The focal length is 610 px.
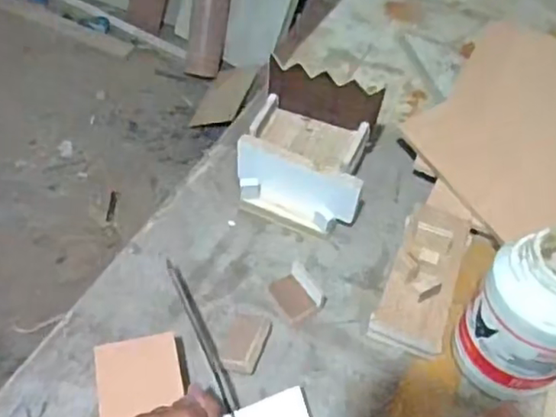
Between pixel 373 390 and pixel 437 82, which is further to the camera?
pixel 437 82

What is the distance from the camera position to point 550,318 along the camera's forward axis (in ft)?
1.469

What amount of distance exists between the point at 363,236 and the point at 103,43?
1959 mm

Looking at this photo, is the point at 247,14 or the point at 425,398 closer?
the point at 425,398

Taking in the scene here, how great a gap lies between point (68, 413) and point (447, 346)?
343mm

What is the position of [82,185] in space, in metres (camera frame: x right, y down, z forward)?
(-0.583, -0.070, 1.845)

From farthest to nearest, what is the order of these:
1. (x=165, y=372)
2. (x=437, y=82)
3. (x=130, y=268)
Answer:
(x=437, y=82) > (x=130, y=268) > (x=165, y=372)

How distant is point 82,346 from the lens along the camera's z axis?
0.549m

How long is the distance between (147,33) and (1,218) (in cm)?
101.7

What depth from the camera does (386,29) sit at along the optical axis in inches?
37.25

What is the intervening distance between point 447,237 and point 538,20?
0.619 m

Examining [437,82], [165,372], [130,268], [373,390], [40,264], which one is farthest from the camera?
[40,264]

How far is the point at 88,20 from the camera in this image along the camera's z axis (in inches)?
95.79

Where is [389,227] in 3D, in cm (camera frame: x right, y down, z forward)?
(12.4, 2.2, 68.0)

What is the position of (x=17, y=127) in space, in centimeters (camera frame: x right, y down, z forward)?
(-83.4, -26.1, 198.7)

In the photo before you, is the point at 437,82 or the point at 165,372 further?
the point at 437,82

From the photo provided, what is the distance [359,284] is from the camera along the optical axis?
0.620 m

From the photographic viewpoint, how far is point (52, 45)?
7.620 ft

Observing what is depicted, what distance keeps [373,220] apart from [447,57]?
0.384m

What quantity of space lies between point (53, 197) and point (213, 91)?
0.704 m

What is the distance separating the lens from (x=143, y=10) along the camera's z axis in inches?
97.06

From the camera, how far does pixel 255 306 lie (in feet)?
1.924

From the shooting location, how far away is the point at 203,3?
221.4cm
